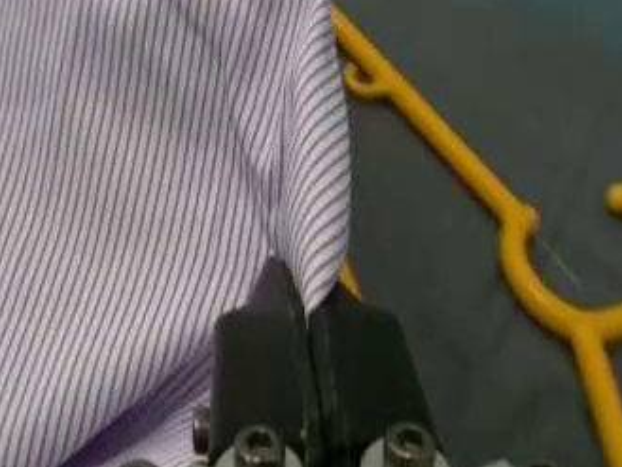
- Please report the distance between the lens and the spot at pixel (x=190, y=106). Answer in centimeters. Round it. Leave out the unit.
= 18
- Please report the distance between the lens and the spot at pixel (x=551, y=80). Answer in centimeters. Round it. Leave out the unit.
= 45
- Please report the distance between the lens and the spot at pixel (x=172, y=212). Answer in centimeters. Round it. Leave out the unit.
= 17
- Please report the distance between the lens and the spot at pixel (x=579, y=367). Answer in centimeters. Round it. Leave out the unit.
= 29
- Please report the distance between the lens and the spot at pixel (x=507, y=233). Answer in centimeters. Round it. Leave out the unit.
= 33
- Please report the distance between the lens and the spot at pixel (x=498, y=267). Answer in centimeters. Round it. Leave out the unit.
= 32
